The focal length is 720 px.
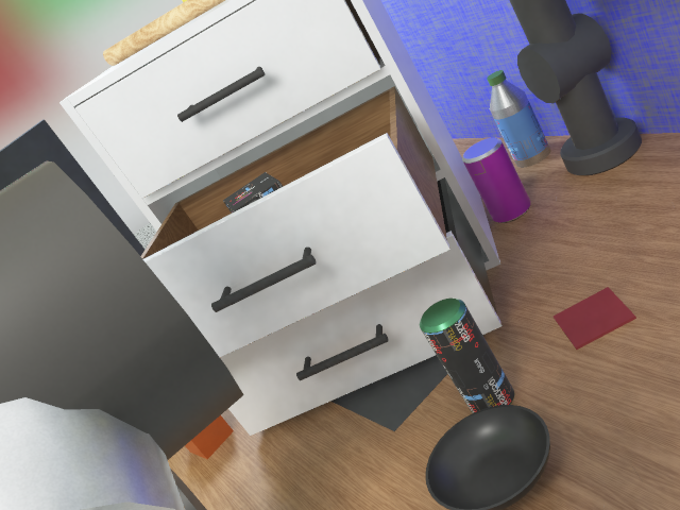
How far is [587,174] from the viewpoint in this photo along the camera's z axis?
1.10 metres

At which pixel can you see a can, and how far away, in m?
(496, 180), 1.077 m

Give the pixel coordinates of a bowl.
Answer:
(489, 459)

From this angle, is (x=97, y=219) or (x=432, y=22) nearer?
(x=97, y=219)

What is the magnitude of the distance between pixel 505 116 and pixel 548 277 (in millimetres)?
380

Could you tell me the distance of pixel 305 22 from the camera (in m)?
0.88

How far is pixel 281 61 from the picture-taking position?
89.9cm

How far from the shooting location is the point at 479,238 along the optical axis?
1.01m

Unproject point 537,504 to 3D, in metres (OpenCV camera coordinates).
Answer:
(0.180, 0.227, 0.647)

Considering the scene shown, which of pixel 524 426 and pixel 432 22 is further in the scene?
pixel 432 22

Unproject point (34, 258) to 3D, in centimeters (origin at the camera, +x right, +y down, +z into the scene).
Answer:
(-8.6, 0.1, 20.8)

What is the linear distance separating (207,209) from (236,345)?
0.30 m

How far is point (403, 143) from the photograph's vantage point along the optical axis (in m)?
0.80

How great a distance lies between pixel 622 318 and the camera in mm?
785

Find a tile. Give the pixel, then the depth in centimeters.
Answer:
[593,318], 81.2 centimeters

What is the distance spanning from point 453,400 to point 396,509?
152 millimetres

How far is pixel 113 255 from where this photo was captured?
20.9 cm

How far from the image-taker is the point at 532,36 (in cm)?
103.6

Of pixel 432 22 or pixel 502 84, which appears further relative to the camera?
pixel 432 22

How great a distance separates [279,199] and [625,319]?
400 mm
